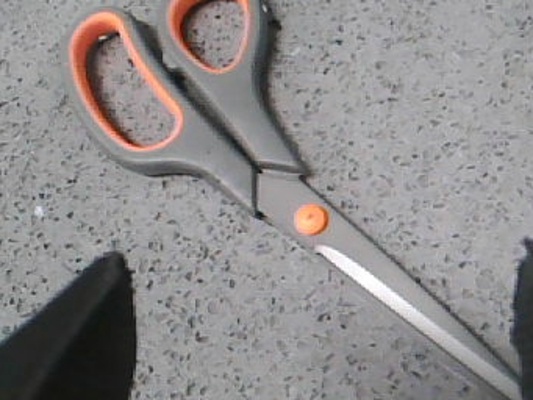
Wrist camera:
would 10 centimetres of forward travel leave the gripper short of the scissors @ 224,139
Yes
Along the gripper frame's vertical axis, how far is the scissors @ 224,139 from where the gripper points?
Shift 3.2 centimetres down.
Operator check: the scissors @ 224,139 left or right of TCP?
Left, as far as I can tell.
